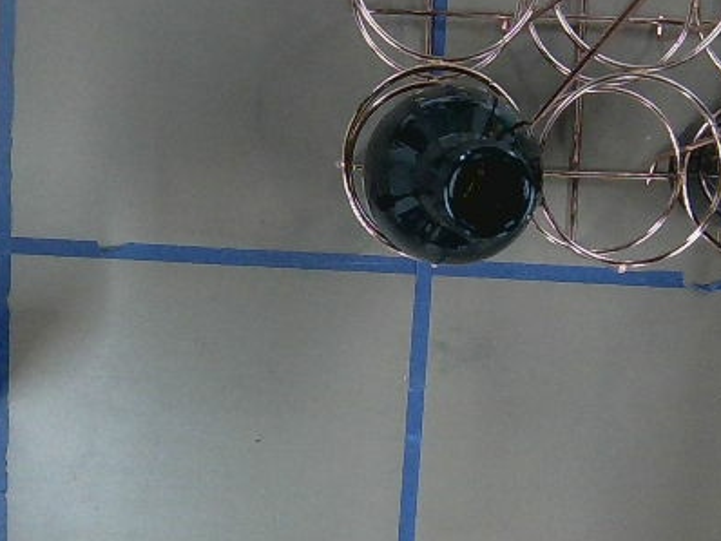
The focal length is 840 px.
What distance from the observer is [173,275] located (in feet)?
1.62

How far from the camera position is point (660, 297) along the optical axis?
48.8 cm

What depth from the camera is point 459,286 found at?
491mm

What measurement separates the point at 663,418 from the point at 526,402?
8.4cm

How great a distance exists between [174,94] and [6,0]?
0.11m

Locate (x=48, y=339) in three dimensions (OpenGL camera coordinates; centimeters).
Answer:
(-18.3, -4.0, -50.1)

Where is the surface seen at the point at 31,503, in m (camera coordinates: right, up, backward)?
(-0.196, -0.140, -0.511)

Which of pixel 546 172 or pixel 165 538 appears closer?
pixel 546 172

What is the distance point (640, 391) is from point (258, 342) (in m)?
0.23

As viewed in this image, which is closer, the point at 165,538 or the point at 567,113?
the point at 567,113

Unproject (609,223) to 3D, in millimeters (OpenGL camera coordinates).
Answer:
(146, 28, -483)

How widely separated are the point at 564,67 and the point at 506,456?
9.03 inches

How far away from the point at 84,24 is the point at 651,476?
424 millimetres

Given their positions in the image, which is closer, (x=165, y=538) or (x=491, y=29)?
(x=491, y=29)

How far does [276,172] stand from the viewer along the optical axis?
48.8 cm

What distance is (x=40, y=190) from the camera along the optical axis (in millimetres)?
492

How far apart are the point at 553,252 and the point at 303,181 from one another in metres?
0.15

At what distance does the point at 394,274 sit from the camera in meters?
0.49

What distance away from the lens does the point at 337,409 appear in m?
0.50

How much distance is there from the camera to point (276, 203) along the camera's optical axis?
489 mm

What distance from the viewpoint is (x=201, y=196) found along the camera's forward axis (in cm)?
49.0
